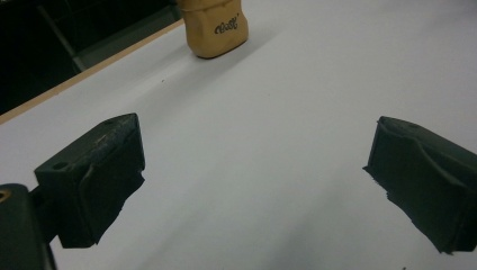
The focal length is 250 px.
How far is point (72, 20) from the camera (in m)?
1.378
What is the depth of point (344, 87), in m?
0.219
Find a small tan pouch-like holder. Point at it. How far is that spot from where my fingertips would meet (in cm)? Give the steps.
Where the fingertips would meet: at (260, 139), depth ≈ 11.2 cm
Small tan pouch-like holder: at (214, 18), depth ≈ 28.6 cm
Ahead = object depth - fingertip depth = 28.6 - 11.2 = 17.4 cm
Right of the fingertips ≈ -3.8 cm
Down from the fingertips ≈ -13.9 cm
Distance = √(ahead² + right² + down²) = √(17.4² + (-3.8)² + (-13.9)²) = 22.6 cm
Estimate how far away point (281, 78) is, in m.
0.251
